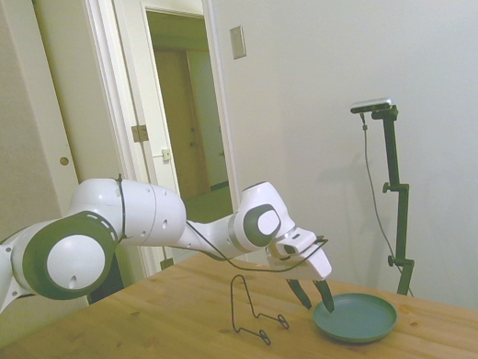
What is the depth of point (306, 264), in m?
0.82
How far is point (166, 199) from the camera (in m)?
0.60
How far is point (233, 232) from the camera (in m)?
0.77
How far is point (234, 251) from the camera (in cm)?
79.6
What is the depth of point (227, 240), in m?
0.78
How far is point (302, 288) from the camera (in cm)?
93.1
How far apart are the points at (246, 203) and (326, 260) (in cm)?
21.7
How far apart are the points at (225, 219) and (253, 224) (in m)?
0.09
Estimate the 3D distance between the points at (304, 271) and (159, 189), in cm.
40.0
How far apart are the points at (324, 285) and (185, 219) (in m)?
0.39
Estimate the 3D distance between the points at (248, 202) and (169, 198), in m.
0.23
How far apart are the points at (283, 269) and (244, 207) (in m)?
0.22
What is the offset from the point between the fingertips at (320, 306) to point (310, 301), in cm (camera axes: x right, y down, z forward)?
-2.0, -0.5, 3.6
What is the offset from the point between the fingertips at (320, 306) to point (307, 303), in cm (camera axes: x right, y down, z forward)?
-2.7, -0.1, 3.1
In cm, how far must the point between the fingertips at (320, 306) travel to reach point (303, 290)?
5.9
